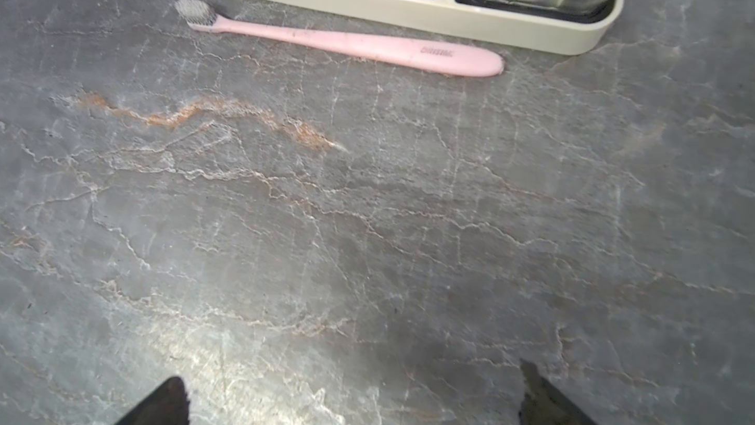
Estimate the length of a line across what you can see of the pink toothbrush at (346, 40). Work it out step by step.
Actual size ~ 18.1 cm
Endpoints: (178, 12), (503, 67)
Size in pixels = sqrt((503 - 178)**2 + (67 - 12)**2) = 330 px
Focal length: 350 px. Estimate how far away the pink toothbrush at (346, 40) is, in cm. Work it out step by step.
Depth = focal length * actual size / size in pixels = 350 * 18.1 / 330 = 19.2 cm
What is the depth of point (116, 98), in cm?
21.4
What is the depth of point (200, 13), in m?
0.200
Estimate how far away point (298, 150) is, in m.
0.190
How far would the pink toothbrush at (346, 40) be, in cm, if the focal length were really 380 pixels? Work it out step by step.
Depth = focal length * actual size / size in pixels = 380 * 18.1 / 330 = 20.8 cm
